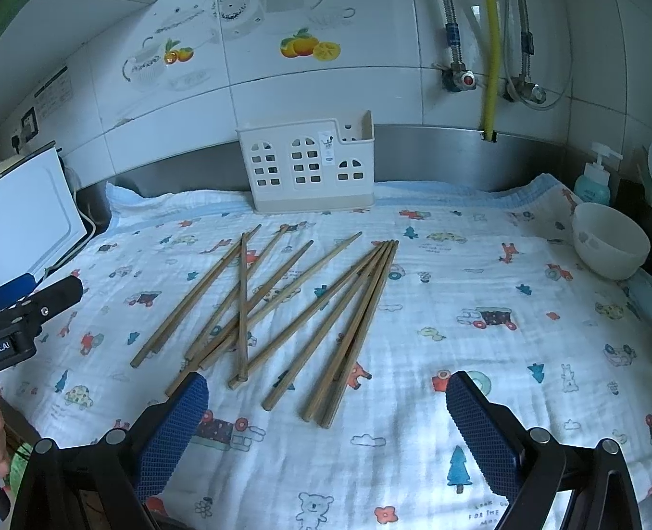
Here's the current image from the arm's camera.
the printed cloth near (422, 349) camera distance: 21.8 centimetres
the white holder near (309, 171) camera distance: 41.2 centimetres
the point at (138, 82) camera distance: 42.5 centimetres
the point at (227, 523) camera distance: 11.8 centimetres
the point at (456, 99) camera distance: 42.8 centimetres
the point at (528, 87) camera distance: 33.6 centimetres
